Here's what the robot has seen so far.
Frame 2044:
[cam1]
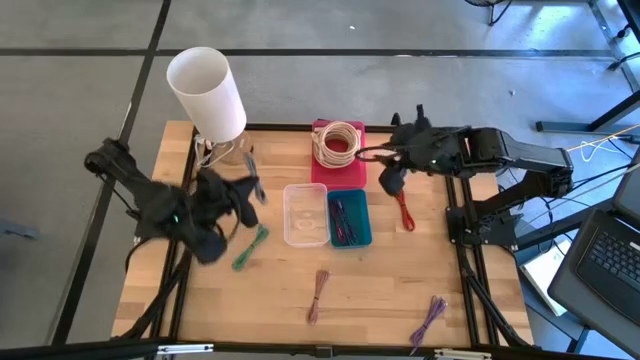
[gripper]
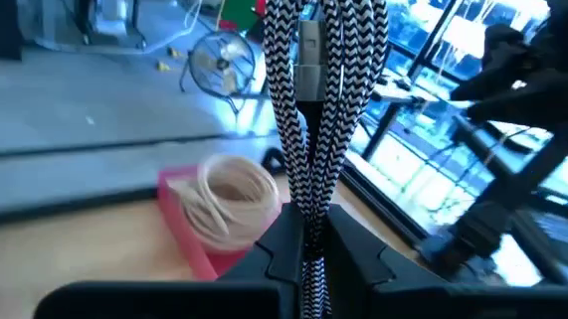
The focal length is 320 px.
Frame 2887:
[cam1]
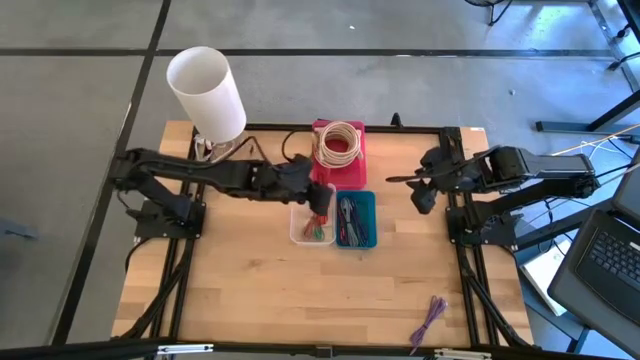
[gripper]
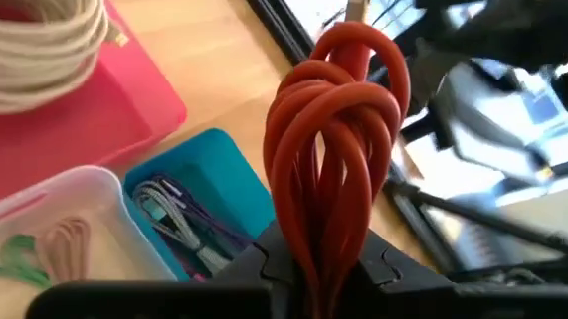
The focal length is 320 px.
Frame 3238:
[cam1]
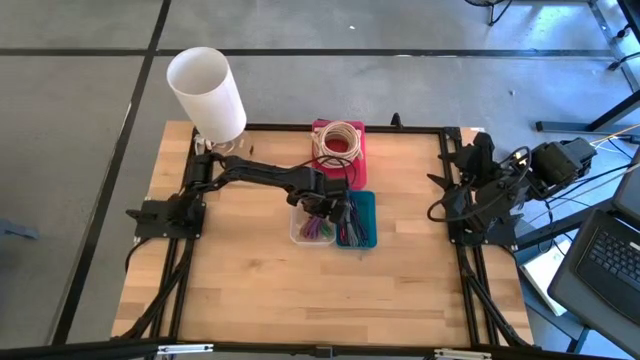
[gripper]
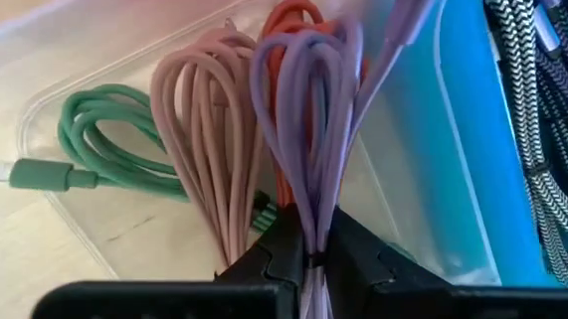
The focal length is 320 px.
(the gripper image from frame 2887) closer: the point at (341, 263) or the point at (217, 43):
the point at (341, 263)
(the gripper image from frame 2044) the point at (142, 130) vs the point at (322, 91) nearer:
the point at (322, 91)
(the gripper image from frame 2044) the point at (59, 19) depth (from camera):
2.9 m
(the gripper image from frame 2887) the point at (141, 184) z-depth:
0.3 m
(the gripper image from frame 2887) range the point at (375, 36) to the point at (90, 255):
0.3 m
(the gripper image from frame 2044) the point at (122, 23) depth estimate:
3.1 m
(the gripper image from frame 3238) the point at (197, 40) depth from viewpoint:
0.1 m
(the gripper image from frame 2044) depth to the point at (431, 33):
3.3 m
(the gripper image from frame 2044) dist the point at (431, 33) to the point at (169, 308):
3.9 m
